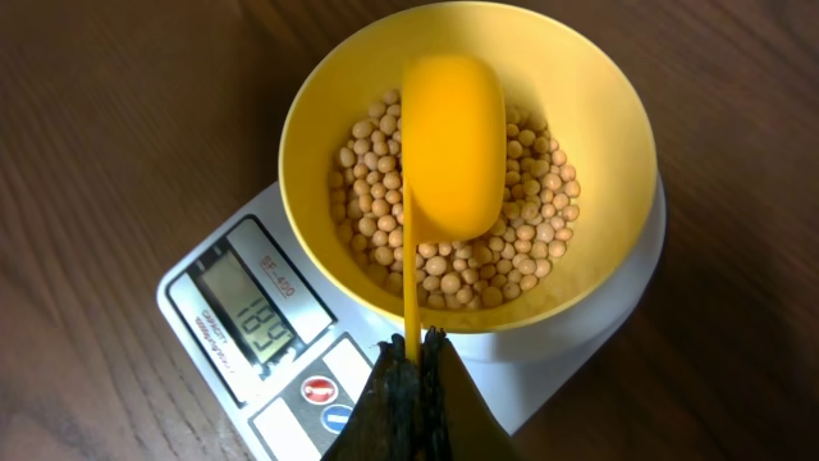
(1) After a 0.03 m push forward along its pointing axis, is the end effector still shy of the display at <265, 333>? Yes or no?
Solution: Yes.
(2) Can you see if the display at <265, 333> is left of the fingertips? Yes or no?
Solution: Yes.
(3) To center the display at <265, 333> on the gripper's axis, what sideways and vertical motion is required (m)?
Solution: left: 0.061, then down: 0.046
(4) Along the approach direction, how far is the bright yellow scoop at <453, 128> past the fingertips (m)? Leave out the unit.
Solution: 0.050
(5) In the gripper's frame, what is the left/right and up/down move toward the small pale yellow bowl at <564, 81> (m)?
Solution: right: 0.059, then up: 0.057
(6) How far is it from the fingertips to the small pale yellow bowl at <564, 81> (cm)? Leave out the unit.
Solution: 12.2
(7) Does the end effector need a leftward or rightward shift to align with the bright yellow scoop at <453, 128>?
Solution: right
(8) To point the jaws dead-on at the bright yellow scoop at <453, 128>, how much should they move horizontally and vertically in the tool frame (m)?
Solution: right: 0.014, then up: 0.047
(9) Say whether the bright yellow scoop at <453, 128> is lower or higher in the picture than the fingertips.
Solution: Higher.
